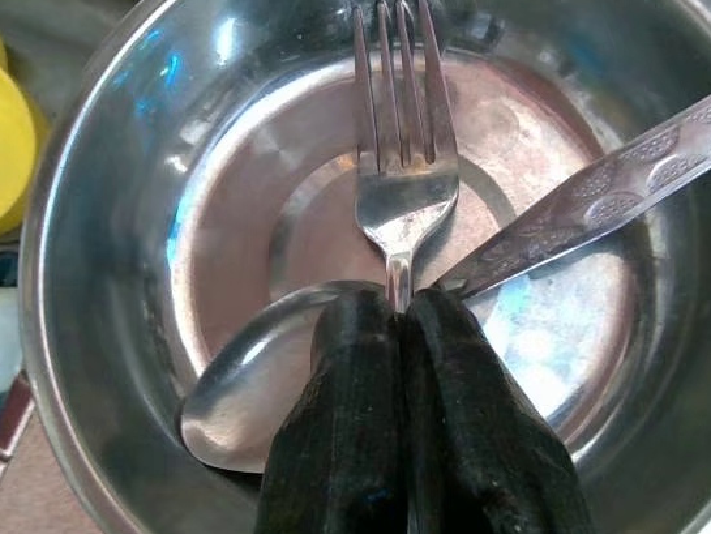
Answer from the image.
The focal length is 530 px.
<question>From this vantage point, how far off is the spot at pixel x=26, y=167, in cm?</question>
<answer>roughly 29.0 centimeters</answer>
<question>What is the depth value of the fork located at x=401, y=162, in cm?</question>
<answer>roughly 13.6 centimeters</answer>
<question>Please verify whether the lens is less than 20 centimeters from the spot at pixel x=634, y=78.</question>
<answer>yes</answer>
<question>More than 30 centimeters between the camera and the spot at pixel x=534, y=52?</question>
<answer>no</answer>
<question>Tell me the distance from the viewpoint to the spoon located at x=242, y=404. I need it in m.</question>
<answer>roughly 0.121 meters</answer>
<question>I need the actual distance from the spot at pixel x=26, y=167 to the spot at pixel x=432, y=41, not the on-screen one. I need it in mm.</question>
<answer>roughly 252 millimeters</answer>
